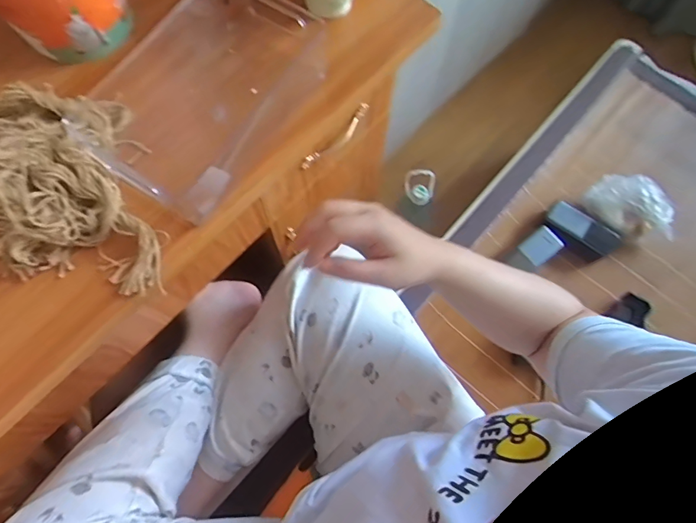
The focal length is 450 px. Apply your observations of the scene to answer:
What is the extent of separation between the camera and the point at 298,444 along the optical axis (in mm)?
778

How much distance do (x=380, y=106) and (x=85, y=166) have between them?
16.67 inches

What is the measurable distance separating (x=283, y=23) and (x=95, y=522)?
1.943ft

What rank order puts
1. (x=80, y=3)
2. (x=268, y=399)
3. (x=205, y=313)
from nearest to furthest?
(x=80, y=3), (x=268, y=399), (x=205, y=313)

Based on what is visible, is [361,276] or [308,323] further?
[308,323]

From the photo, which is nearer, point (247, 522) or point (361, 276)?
point (361, 276)

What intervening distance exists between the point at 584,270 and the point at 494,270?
42.6cm

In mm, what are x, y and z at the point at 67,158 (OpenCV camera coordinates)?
(-289, -106, 460)

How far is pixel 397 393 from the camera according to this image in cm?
58.5

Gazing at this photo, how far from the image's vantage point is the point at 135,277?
0.459 m

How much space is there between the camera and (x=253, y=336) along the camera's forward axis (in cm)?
63.6

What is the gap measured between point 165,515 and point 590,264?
0.779 meters

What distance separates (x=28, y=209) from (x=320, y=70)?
34.9 cm

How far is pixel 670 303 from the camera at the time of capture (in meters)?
0.799

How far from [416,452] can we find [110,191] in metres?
0.400

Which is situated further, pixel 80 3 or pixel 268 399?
pixel 268 399

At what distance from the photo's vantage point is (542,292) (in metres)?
0.510

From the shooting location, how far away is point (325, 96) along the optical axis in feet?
1.861

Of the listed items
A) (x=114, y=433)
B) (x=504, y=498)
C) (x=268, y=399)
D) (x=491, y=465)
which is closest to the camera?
(x=504, y=498)

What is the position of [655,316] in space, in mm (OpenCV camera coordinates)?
(545, 97, 790)

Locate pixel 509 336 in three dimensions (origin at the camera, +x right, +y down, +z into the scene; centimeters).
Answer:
(18.4, 8.5, 50.6)

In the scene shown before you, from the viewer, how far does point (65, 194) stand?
0.447 m

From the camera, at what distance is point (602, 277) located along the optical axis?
2.662 ft
